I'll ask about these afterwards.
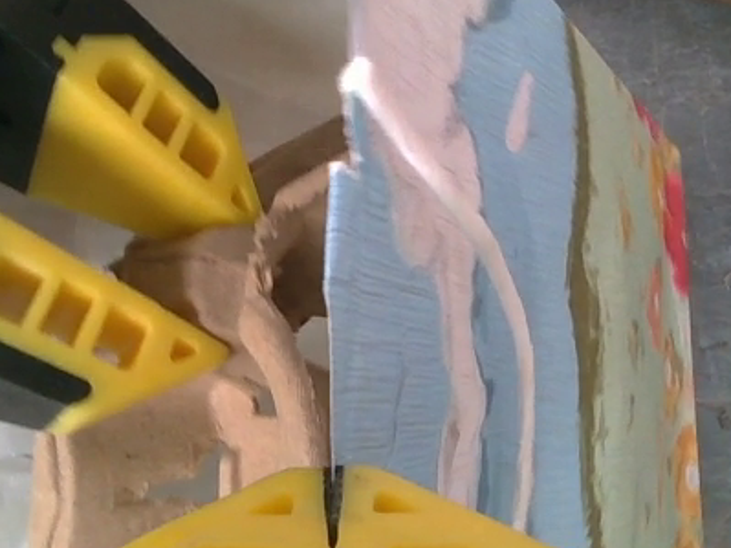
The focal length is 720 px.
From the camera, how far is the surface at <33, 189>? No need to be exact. Seen from the camera, the surface at <33, 189> lies at a depth of 17 cm.
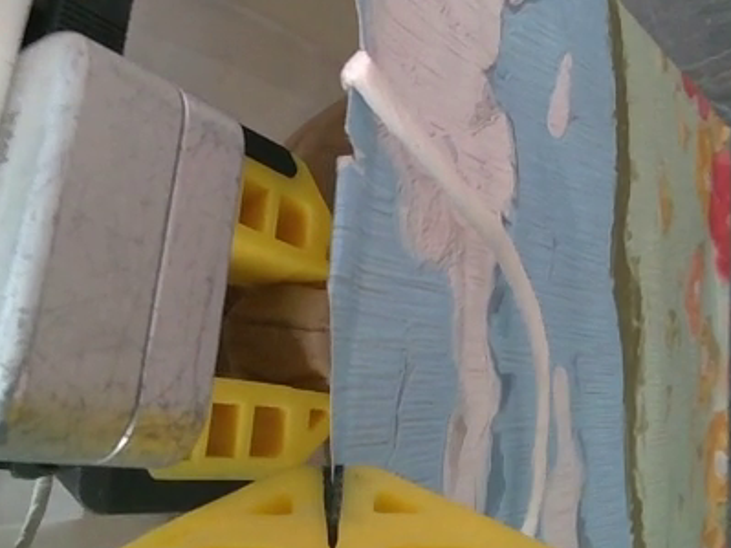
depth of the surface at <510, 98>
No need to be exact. Judging by eye, the surface at <510, 98> is 15 cm from the camera.
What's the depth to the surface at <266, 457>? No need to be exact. From the lens, the surface at <266, 457> is about 15 cm away.
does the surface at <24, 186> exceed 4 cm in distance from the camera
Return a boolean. true
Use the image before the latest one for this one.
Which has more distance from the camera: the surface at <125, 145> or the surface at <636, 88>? Of the surface at <636, 88> and the surface at <125, 145>, the one farther from the camera is the surface at <636, 88>.
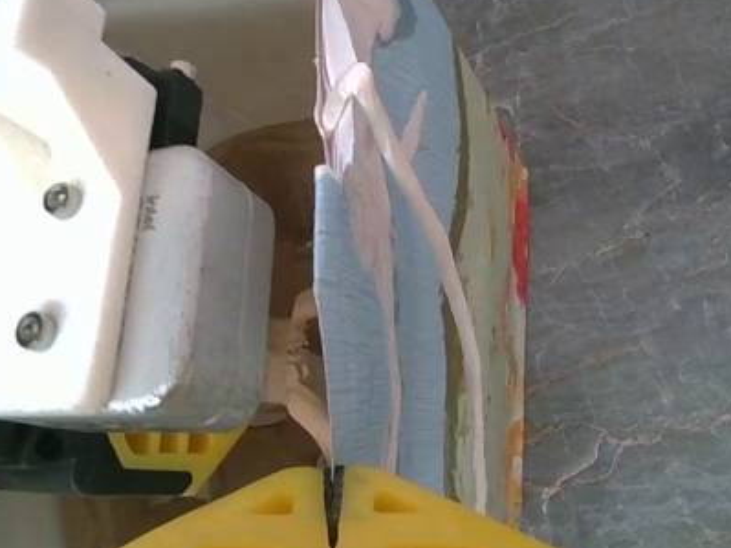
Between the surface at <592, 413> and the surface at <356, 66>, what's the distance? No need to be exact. Between the surface at <592, 413> and the surface at <356, 66>, the distance is 27 cm.
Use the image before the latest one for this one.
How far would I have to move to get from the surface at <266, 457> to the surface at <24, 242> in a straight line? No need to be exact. A straight line from the surface at <266, 457> to the surface at <24, 242> would be 10 cm long.
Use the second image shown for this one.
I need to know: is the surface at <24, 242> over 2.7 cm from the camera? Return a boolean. true
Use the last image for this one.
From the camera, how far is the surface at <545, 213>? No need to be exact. In camera coordinates, the surface at <545, 213> has a depth of 36 cm.
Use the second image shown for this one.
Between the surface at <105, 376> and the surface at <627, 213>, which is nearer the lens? Out of the surface at <627, 213> and the surface at <105, 376>, closest to the camera is the surface at <105, 376>.
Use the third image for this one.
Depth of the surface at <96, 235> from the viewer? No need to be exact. The estimated depth of the surface at <96, 235> from the camera is 10 cm.
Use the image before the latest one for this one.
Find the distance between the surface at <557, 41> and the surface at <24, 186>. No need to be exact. Measured in 3D, the distance from the surface at <557, 41> to the surface at <24, 186> is 14 cm.
